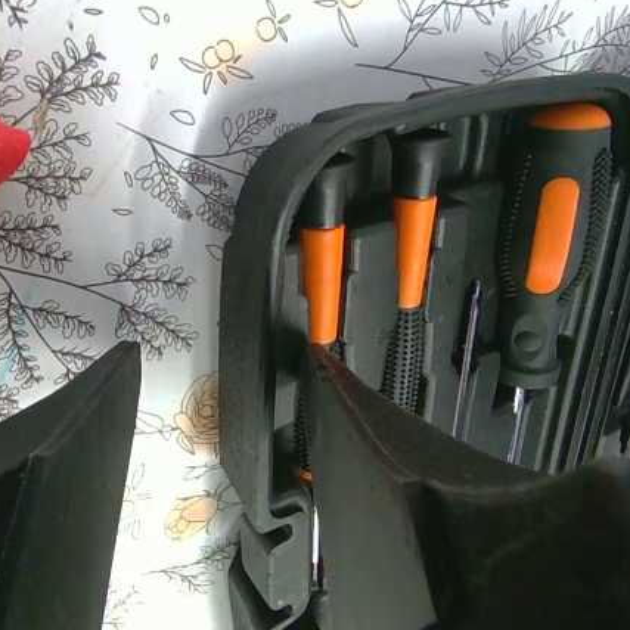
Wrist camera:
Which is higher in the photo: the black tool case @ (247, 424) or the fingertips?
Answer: the fingertips
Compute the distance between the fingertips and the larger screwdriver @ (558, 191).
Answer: around 4.4 inches
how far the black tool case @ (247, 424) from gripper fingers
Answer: around 0.7 inches
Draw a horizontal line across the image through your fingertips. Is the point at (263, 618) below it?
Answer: yes
